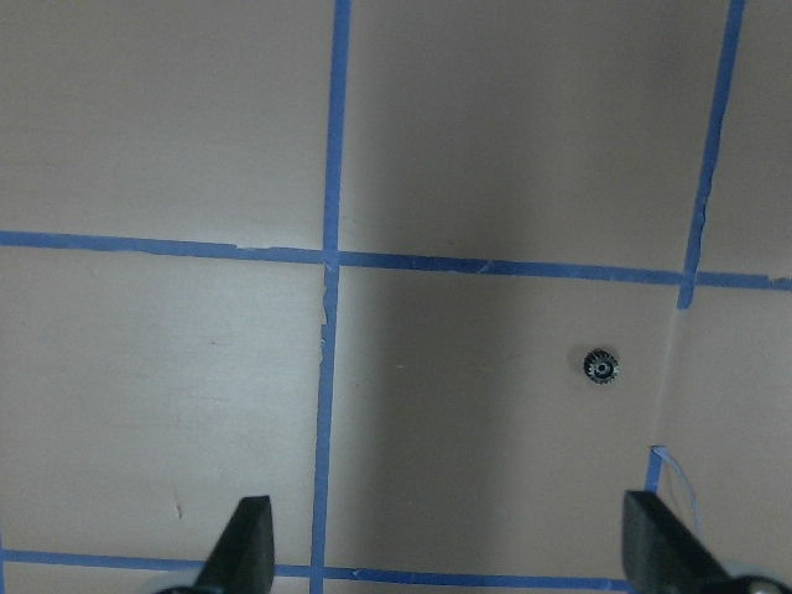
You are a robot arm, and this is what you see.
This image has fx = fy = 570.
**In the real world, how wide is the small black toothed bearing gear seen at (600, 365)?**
26 millimetres

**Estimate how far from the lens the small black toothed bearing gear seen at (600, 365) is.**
401 millimetres

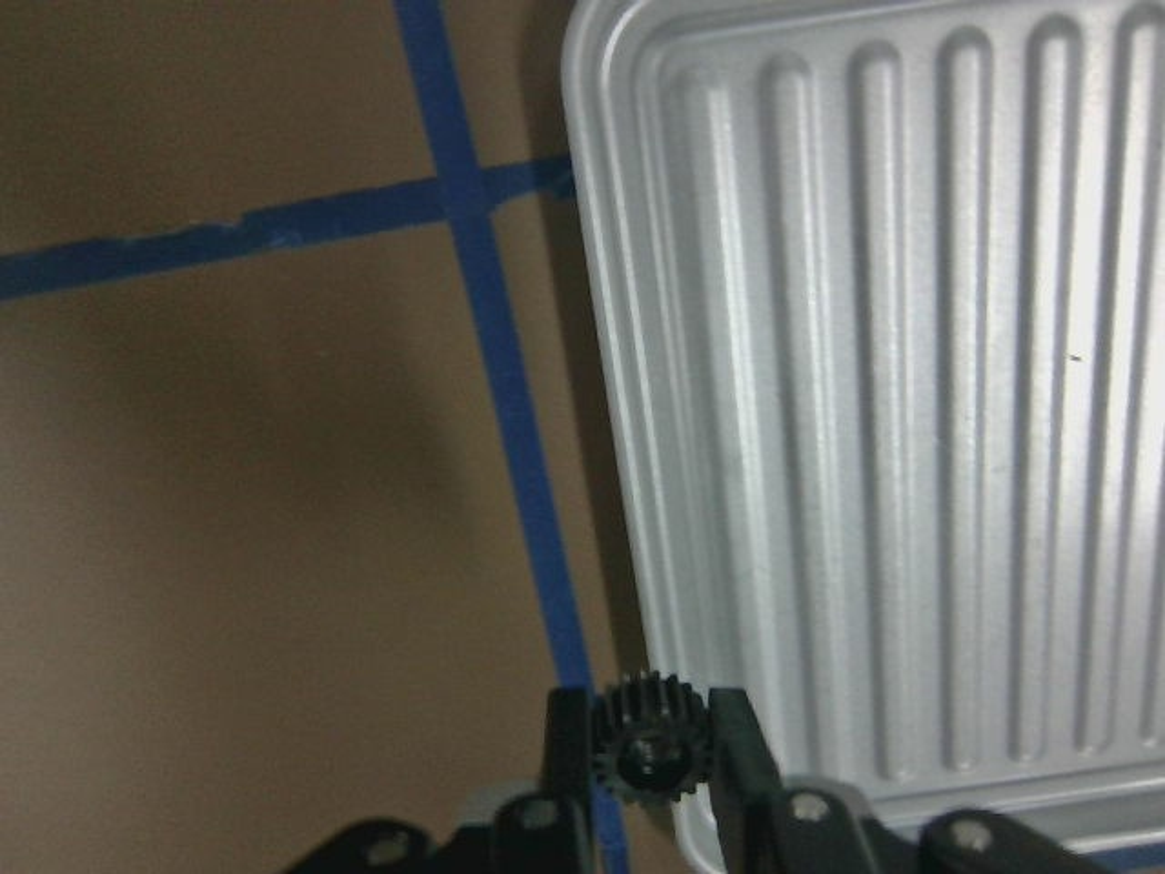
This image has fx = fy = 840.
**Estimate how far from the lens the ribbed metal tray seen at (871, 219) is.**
195 millimetres

